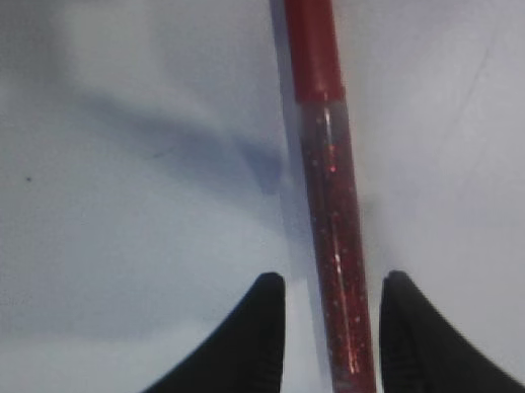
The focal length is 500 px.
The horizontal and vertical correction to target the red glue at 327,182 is 0.2 cm left and 2.2 cm up.
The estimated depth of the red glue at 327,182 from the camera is 13.7 cm.
